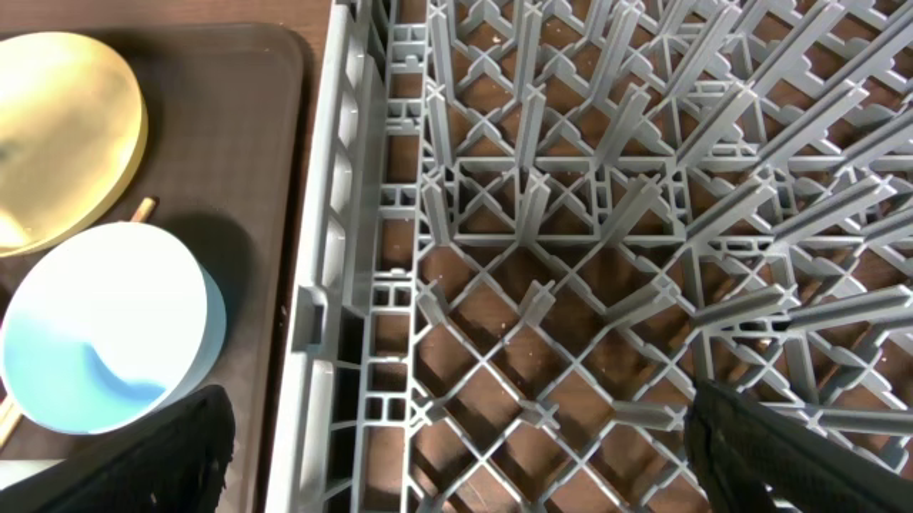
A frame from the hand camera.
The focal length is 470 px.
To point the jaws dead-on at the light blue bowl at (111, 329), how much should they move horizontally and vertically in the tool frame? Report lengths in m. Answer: It's 0.22 m to the left and 0.10 m down.
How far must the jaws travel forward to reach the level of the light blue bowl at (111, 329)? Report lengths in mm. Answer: Looks like 178 mm.
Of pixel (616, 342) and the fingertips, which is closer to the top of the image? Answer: Pixel (616, 342) is closer to the top edge than the fingertips.
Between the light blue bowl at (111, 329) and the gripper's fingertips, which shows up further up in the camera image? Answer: The light blue bowl at (111, 329) is further up in the camera image.
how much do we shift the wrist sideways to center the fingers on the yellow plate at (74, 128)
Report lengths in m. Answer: Best guess: 0.29 m to the left.
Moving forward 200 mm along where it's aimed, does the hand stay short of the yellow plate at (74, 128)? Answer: Yes
